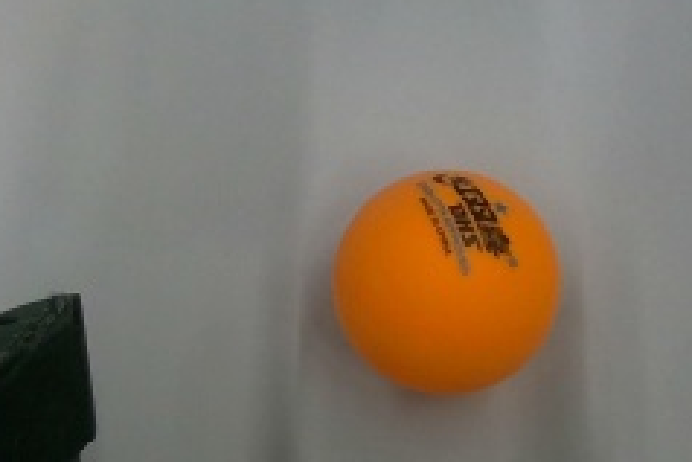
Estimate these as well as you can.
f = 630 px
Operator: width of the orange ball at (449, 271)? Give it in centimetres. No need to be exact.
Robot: 4 cm
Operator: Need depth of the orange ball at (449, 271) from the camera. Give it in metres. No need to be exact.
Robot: 0.10 m
